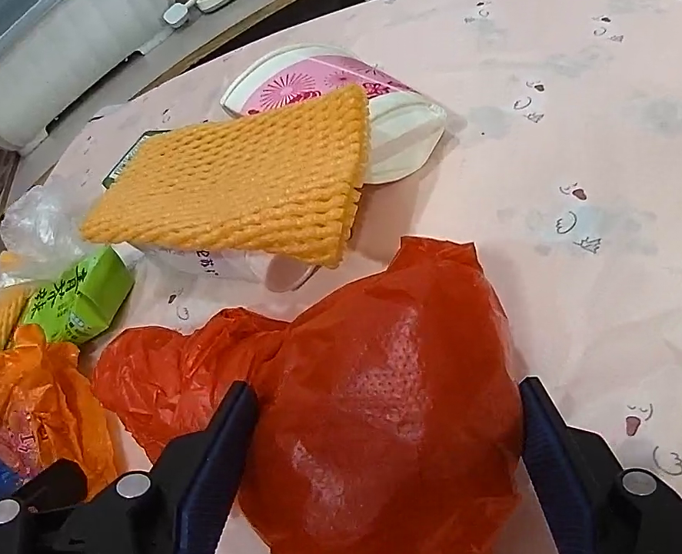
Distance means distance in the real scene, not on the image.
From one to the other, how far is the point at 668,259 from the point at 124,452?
0.234m

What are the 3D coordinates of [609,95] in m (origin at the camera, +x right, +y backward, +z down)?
(0.126, -0.188, -0.087)

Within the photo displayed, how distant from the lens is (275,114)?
184mm

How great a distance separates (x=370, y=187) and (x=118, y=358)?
13.2 centimetres

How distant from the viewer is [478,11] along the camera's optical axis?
0.274 metres

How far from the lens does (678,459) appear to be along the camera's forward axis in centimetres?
10.3

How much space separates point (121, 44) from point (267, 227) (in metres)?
0.637

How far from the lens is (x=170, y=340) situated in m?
0.149

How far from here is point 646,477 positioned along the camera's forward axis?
69 millimetres

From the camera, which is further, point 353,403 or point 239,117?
point 239,117

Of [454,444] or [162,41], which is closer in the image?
[454,444]

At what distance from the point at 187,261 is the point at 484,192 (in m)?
0.146

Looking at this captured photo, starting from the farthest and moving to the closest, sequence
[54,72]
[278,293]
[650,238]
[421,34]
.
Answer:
1. [54,72]
2. [421,34]
3. [278,293]
4. [650,238]

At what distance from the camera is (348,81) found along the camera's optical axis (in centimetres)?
20.0

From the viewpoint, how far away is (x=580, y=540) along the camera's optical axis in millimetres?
66

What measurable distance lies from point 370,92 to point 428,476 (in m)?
0.156

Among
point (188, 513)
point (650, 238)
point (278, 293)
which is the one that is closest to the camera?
point (188, 513)

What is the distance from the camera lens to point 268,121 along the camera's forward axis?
0.603 ft

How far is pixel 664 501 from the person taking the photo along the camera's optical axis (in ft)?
0.205

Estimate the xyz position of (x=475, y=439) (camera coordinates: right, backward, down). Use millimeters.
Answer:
(27, -92, 34)

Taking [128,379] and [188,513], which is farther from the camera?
[128,379]

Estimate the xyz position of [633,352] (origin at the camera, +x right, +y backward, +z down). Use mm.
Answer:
(90, -127, 24)

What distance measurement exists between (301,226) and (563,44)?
18.9 centimetres
